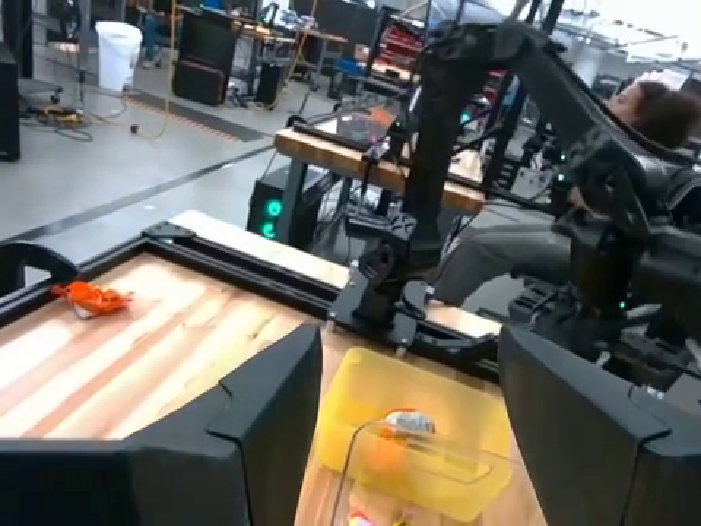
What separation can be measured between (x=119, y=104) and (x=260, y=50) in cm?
174.3

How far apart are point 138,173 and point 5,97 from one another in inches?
32.46

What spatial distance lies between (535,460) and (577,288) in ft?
1.360

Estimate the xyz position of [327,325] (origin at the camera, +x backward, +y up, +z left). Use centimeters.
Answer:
(-68.1, -8.9, 3.2)

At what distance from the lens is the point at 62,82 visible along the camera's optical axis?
456.6cm

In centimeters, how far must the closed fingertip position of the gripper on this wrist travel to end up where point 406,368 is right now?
44.3

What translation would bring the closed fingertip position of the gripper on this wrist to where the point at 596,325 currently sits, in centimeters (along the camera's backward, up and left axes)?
(-34.6, -4.1, -22.8)

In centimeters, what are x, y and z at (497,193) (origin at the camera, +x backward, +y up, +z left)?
(-172.4, 25.6, -54.2)

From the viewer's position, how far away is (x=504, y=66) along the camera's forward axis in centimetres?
49.1

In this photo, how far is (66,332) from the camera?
54.5 centimetres

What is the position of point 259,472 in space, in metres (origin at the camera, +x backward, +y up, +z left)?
(-0.063, -0.028, 0.012)

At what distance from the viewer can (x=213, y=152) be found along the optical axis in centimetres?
420.8

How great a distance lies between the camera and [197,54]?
5285 millimetres

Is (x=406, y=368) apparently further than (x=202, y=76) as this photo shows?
No

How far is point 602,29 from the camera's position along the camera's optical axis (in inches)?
164.72

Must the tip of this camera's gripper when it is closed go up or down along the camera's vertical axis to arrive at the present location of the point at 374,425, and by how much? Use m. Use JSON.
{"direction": "down", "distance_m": 0.129}

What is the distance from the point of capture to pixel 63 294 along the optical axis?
0.582 meters

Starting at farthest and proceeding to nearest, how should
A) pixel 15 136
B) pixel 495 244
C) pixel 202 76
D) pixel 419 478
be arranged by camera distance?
1. pixel 202 76
2. pixel 15 136
3. pixel 495 244
4. pixel 419 478

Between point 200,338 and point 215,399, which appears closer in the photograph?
point 215,399

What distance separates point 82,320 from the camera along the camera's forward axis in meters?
0.568

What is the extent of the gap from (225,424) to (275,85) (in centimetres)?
611.0

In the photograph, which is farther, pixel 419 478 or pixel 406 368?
pixel 406 368

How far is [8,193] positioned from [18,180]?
8.17 inches

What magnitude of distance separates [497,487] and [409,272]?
0.297 m

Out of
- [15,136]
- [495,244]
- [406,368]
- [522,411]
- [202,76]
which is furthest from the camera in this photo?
[202,76]

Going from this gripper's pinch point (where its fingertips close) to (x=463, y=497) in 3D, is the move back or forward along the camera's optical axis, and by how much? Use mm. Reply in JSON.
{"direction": "forward", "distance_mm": 320}

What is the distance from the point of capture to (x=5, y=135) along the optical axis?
2969mm
